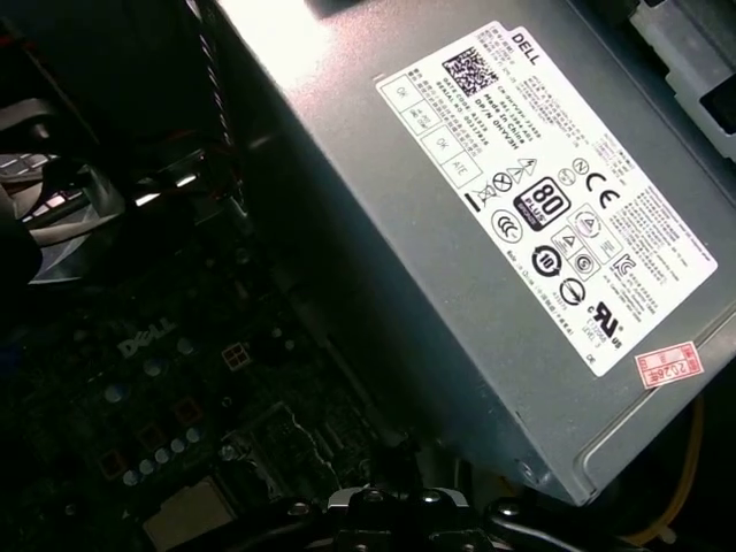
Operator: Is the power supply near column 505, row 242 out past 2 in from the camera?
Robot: yes
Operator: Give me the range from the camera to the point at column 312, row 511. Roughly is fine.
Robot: 4 in
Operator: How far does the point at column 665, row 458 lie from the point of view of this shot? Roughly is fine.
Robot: 9 in
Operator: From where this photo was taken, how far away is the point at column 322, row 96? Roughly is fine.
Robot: 4 in
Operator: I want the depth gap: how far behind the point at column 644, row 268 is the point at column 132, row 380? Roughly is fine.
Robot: 4 in
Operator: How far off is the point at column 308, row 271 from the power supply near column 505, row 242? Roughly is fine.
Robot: 4 in
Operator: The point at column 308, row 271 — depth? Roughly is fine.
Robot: 8 in
